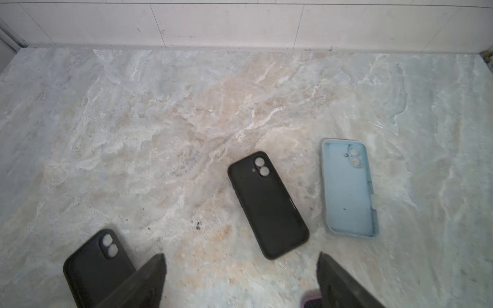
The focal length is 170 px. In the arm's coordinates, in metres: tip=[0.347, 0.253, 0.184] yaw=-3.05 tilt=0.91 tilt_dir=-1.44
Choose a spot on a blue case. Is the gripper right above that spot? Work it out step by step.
Blue case: at (348, 187)
Where the gripper would land: (241, 258)
Gap right in the image ≈ 0.173 m
Gap up in the image ≈ 0.095 m
Image right, in the arm's axes = (cos(yaw), sin(yaw)) = (cos(-3.05), sin(-3.05)) = (-0.996, -0.091)
Image up, in the arm's axes = (-sin(yaw), cos(yaw)) = (0.091, -0.996)
Move = gap right · image right + gap up · image up = 0.173 · (-0.996, -0.091) + 0.095 · (0.091, -0.996) = (-0.164, -0.110) m
Target = tip + move = (0.347, 0.253) + (-0.164, -0.110) = (0.183, 0.143) m
Distance to move = √((-0.164)² + (-0.110)²) = 0.197 m
Lined up (within 0.02 m)? 0.197 ≥ 0.02, so no
